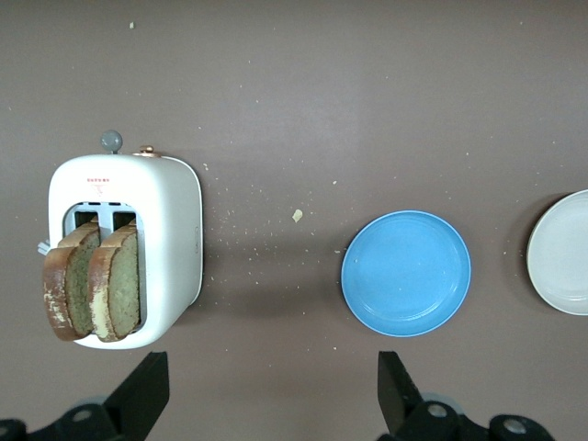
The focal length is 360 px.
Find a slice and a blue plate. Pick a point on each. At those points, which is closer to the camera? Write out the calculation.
Slice: pixel (66, 261), depth ≈ 32.7 cm
Blue plate: pixel (407, 268), depth ≈ 55.5 cm
Compare the depths: 32.7 < 55.5
Closer to the camera: slice
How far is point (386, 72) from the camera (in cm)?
51.7
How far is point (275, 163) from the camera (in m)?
0.53
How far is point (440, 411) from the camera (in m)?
0.10
